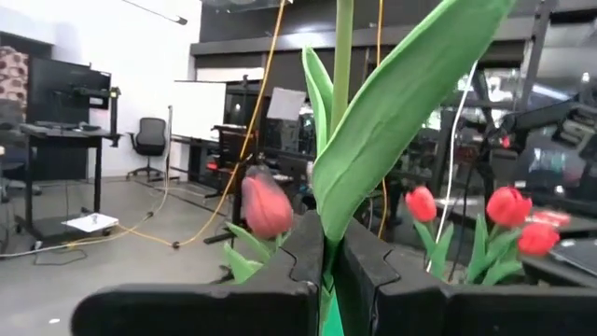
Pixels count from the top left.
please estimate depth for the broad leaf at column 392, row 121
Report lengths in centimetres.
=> About 7.7 centimetres.
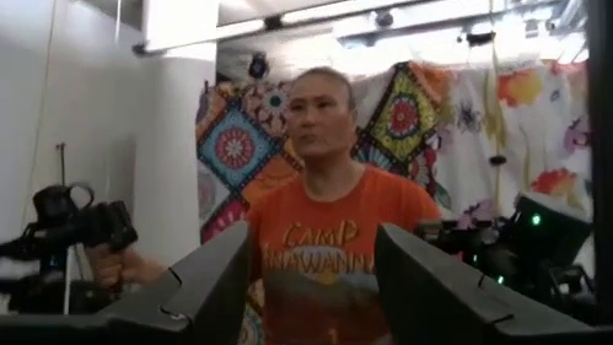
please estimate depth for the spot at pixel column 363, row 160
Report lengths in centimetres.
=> About 171.2 centimetres.
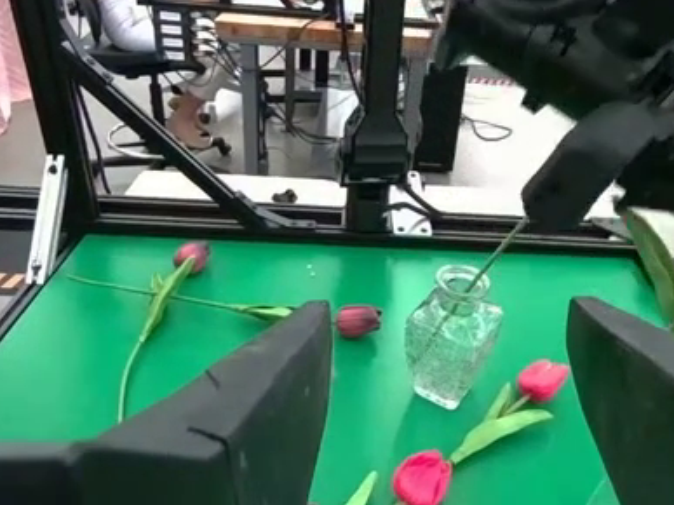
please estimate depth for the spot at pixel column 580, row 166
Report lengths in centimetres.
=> About 23.1 centimetres.
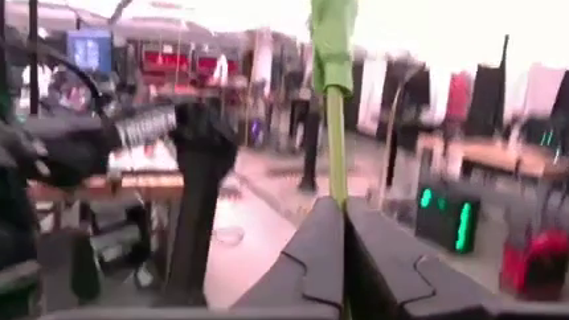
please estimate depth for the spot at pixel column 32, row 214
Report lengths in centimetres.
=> About 26.5 centimetres.
